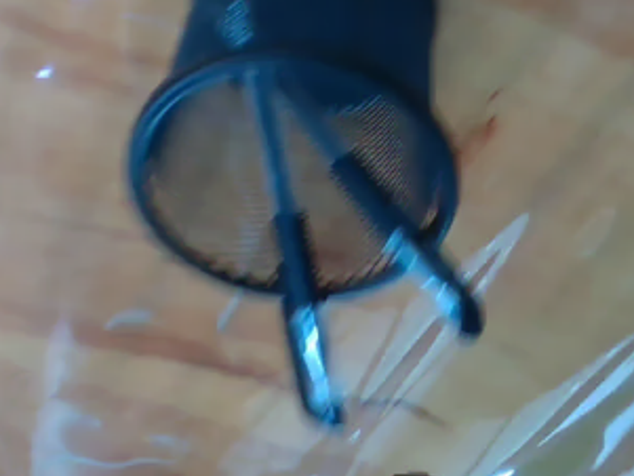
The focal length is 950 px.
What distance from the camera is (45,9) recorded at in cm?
33.6

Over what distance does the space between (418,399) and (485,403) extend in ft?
0.106

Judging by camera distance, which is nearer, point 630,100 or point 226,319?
point 630,100

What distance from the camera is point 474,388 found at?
1.495ft

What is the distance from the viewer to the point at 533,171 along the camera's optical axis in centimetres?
36.8

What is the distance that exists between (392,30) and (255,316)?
188 millimetres

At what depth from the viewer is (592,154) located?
0.361m

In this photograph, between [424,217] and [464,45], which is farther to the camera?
[464,45]

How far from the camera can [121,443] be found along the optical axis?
1.664ft

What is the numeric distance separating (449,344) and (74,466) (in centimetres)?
22.6

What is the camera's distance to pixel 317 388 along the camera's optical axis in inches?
10.74

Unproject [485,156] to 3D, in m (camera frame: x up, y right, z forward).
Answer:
(0.031, 0.065, 0.366)

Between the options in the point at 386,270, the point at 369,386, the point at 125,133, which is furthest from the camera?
the point at 369,386

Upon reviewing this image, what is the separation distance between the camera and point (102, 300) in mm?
435

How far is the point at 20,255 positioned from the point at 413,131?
0.235 meters

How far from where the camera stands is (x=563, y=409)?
0.462 meters

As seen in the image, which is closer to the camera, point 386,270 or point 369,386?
point 386,270

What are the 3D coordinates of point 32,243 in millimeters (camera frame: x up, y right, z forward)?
(-2, -124, 413)

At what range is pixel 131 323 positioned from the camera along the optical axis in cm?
44.3

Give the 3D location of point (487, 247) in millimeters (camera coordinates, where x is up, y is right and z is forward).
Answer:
(-4, 71, 396)

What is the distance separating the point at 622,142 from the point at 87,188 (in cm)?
21.2

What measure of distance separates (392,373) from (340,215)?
0.185m

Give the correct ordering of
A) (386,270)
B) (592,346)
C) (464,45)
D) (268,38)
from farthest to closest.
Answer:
(592,346) > (464,45) > (386,270) > (268,38)
